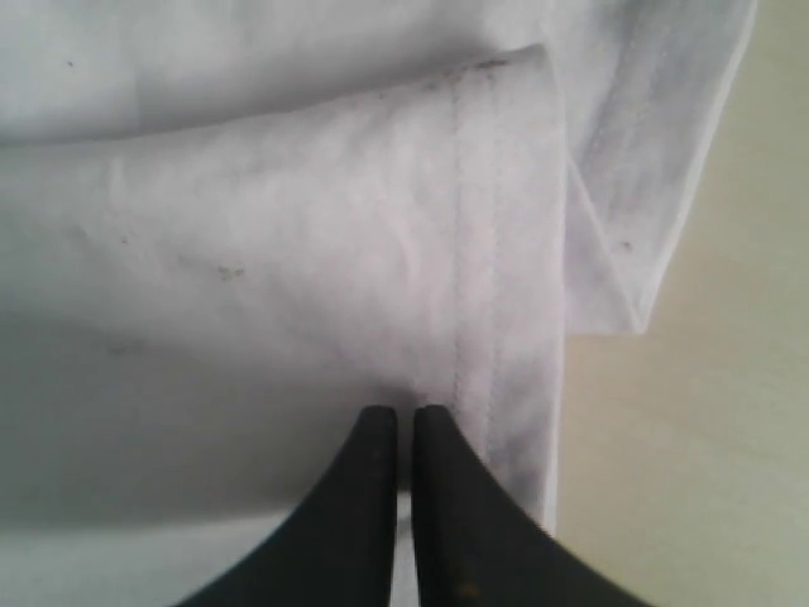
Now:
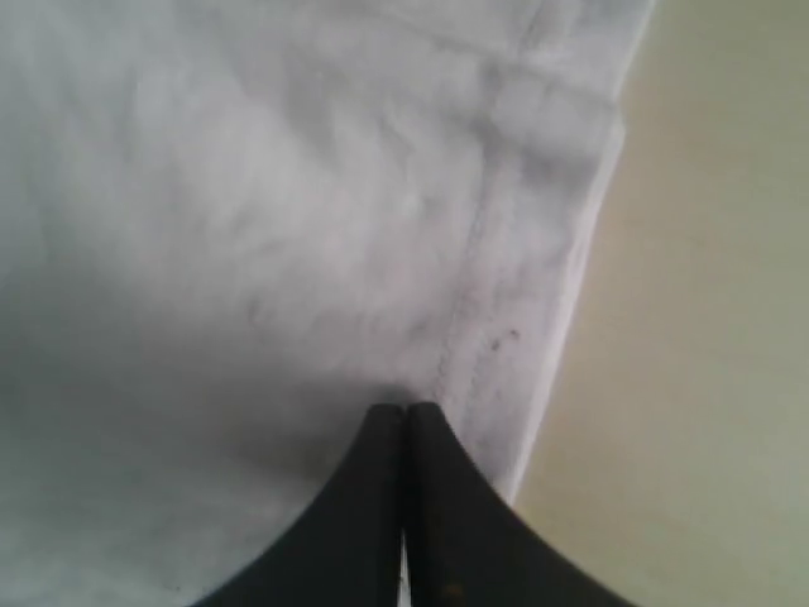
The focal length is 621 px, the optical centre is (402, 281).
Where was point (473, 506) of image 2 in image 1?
on the gripper
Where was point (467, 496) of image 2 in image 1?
on the gripper
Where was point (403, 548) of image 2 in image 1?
on the gripper
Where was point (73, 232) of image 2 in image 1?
out of view
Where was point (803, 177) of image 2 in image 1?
out of view
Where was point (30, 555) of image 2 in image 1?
out of view
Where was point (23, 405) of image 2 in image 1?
out of view
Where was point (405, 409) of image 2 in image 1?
on the gripper
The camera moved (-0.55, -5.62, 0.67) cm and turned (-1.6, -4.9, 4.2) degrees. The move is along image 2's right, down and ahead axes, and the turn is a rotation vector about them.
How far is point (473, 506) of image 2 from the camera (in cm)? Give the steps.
Same point in image 1: it moves with the camera, so can't triangulate
Depth ≈ 8.2 cm
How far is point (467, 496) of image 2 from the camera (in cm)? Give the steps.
Same point in image 1: it moves with the camera, so can't triangulate
Depth ≈ 8.4 cm
